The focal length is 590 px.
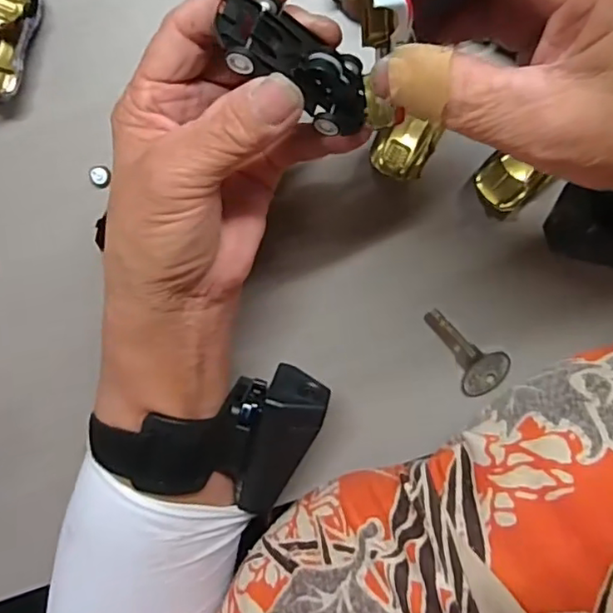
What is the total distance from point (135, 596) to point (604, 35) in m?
0.291

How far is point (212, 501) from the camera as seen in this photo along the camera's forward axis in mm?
291

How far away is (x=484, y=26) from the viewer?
19.1 centimetres

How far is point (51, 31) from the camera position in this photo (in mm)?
293

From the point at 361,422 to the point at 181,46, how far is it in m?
0.218

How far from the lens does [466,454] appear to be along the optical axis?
0.820 feet

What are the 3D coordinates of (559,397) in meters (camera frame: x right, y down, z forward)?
(0.102, 0.035, 0.241)

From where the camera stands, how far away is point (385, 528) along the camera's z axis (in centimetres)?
25.2

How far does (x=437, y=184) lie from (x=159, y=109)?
0.147m

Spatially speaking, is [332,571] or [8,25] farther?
[8,25]

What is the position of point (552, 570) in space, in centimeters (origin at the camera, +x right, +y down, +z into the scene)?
(8.0, 8.4, 20.1)

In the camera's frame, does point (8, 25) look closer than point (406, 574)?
No

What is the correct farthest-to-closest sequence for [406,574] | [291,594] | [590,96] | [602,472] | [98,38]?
[98,38] → [291,594] → [406,574] → [602,472] → [590,96]

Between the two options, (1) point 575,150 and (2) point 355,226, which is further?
(2) point 355,226

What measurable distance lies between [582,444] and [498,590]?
2.34 inches

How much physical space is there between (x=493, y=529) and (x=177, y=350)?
139mm

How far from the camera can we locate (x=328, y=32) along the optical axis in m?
0.203

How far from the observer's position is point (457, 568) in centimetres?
22.0

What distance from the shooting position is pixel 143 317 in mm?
234

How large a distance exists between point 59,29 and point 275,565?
0.926 ft

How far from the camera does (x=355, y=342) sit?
12.69 inches

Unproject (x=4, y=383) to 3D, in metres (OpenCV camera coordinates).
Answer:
(-0.177, 0.042, 0.354)

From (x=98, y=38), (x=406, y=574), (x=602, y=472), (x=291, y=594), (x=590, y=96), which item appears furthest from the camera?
(x=98, y=38)
